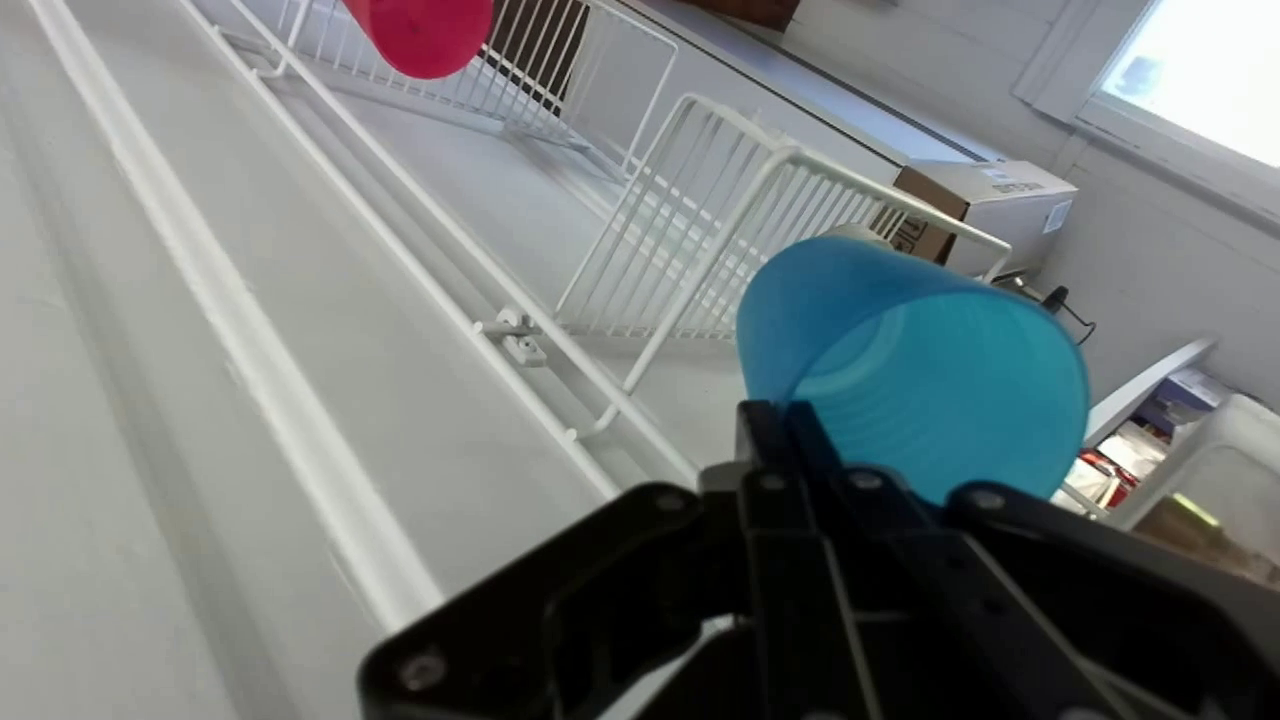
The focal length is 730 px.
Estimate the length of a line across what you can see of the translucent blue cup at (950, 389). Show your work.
Actual size ≈ 9.0 cm
Edge pixels: (739, 309), (1081, 439)
Apparent size = sqrt((1081 - 739)^2 + (439 - 309)^2) = 366 px
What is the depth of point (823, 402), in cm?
21.4
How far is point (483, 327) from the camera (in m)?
0.28
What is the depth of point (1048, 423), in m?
0.18
